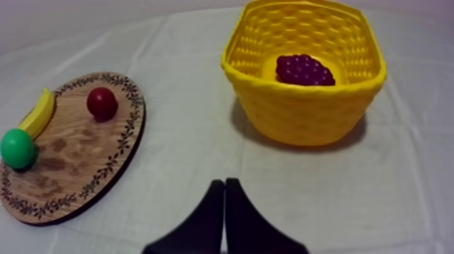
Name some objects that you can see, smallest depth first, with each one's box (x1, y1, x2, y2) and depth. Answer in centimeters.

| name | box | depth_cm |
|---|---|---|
| green ball | [0, 129, 34, 169] | 30.3 |
| round wooden board | [0, 72, 145, 225] | 33.4 |
| purple toy grapes | [276, 54, 335, 86] | 33.6 |
| red ball | [86, 87, 118, 122] | 35.5 |
| yellow toy banana | [18, 88, 55, 139] | 36.5 |
| yellow basket | [222, 0, 386, 146] | 37.9 |

